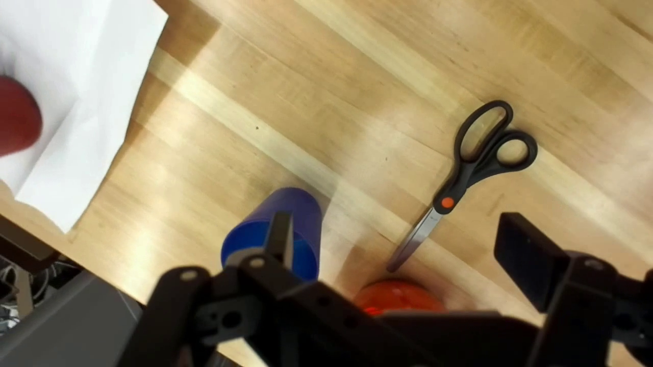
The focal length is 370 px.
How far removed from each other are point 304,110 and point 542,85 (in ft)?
0.681

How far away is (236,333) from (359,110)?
266mm

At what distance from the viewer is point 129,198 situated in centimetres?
41.1

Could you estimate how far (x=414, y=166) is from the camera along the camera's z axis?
35.8cm

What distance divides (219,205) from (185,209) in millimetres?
39

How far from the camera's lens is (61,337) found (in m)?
1.167

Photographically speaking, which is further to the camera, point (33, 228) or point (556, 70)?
point (33, 228)

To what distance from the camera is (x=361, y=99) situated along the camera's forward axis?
1.125ft

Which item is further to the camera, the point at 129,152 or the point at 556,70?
the point at 129,152

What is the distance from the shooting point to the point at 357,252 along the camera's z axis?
39.7cm

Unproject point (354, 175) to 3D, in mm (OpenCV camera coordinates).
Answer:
(27, -9, 368)

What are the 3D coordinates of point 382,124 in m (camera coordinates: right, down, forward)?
(0.052, -0.056, 0.348)

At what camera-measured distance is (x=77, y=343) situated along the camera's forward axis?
3.948 feet

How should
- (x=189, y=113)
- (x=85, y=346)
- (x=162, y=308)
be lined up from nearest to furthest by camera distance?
(x=162, y=308) → (x=189, y=113) → (x=85, y=346)

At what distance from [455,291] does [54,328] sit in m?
1.287

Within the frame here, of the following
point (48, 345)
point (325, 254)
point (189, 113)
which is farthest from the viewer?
point (48, 345)

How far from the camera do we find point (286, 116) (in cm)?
35.7

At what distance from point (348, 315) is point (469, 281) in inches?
13.60

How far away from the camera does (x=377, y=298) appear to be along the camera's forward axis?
0.360 meters

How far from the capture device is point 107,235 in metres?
0.432

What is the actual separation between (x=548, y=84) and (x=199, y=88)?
1.029 feet

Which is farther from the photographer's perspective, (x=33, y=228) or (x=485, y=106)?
(x=33, y=228)

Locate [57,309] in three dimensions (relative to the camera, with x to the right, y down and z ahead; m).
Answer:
(-0.854, 0.398, 1.187)
